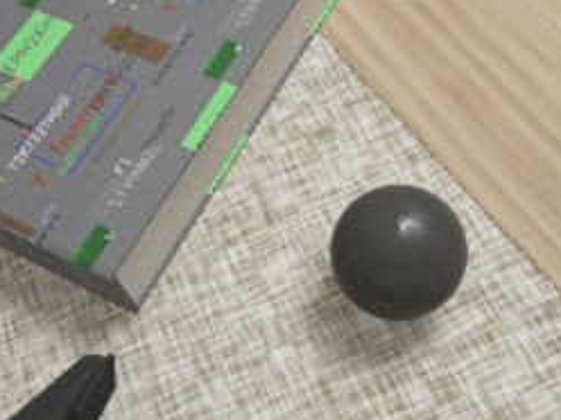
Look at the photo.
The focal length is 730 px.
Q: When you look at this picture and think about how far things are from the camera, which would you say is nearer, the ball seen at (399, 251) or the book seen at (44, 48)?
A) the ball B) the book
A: A) the ball
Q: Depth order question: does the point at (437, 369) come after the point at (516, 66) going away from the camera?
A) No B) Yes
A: A) No
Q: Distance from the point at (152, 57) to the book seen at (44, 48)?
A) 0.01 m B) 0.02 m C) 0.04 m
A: C) 0.04 m
